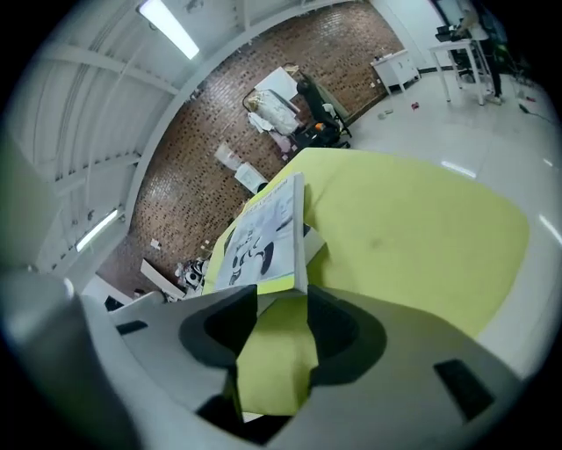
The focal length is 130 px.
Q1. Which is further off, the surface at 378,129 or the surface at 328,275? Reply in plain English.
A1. The surface at 378,129.

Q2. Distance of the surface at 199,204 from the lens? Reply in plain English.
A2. It's 8.5 ft away.

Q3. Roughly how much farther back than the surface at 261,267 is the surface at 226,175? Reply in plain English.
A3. Around 7.4 ft, I think.

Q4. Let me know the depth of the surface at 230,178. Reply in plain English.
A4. That's 8.1 ft.

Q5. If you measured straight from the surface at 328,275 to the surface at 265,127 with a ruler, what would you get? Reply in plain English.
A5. Roughly 7.0 ft in a straight line.

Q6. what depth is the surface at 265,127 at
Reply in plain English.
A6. That's 5.5 ft.

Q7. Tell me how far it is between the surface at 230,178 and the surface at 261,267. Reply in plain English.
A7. roughly 8.8 ft

